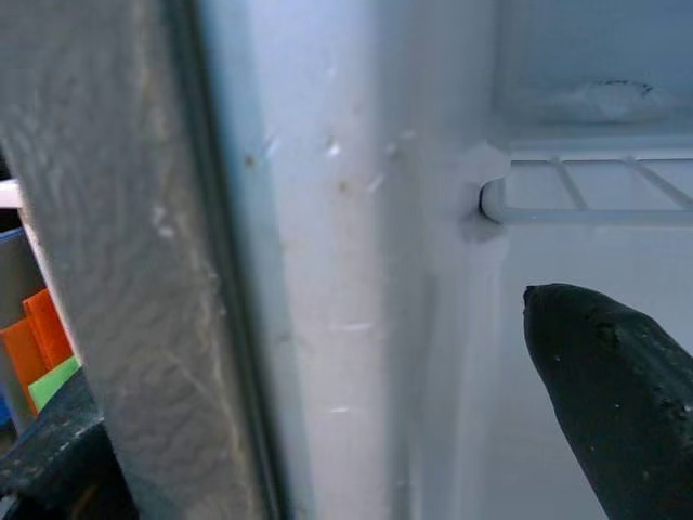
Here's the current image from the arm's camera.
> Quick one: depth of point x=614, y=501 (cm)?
About 7 cm.
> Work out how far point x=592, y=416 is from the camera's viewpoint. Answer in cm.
Close to 7 cm.
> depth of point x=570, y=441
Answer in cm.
Close to 8 cm.
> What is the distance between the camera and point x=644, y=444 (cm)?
It's 6 cm away.
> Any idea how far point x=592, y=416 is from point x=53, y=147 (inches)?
Just about 3 in.
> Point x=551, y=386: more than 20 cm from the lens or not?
nope
